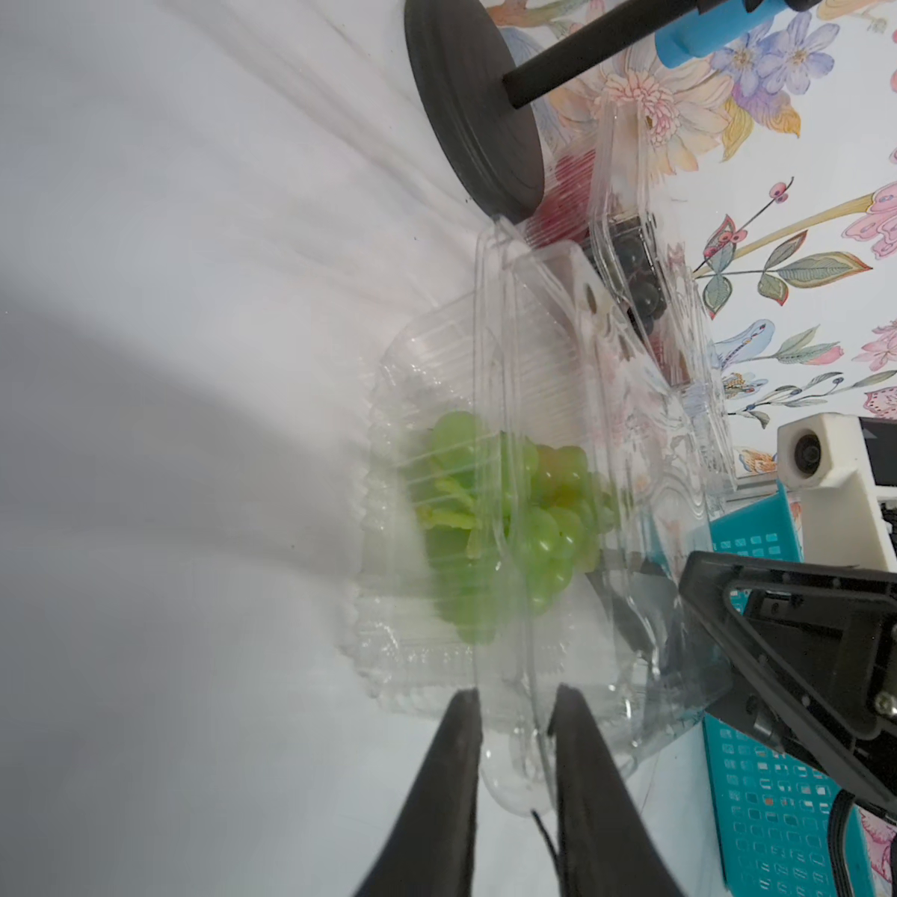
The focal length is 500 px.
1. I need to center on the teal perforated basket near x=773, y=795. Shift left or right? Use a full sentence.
The teal perforated basket near x=773, y=795 is positioned to the gripper's right.
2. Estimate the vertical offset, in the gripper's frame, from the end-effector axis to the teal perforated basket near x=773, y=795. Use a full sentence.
The up/down move of the end effector in its own frame that lines it up with the teal perforated basket near x=773, y=795 is 12.9in down.
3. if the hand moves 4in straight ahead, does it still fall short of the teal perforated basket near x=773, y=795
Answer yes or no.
yes
